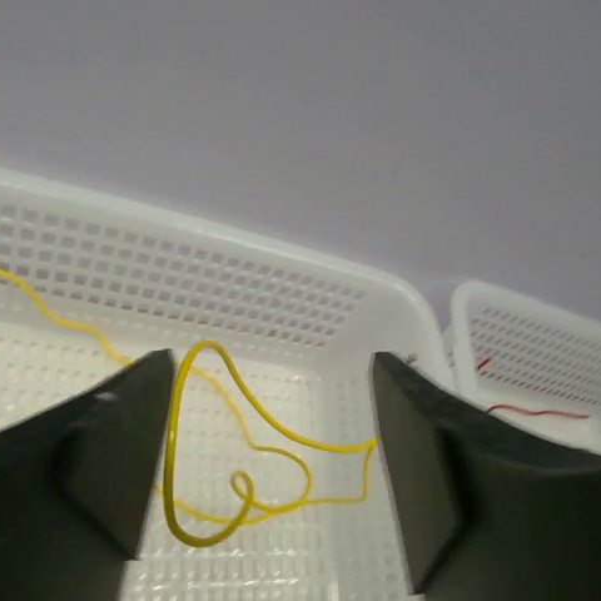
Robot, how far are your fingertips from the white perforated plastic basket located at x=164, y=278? 17.1cm
